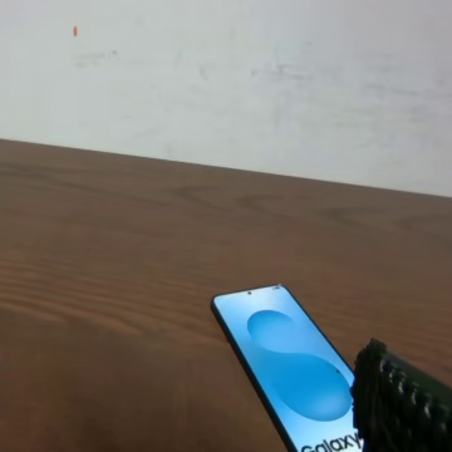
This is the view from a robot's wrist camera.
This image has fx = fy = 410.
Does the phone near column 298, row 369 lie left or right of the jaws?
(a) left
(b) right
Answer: (b) right
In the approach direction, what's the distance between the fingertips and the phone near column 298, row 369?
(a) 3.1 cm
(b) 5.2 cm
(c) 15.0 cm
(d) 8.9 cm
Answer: (c) 15.0 cm
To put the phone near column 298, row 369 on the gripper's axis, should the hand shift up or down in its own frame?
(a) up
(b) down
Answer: (b) down
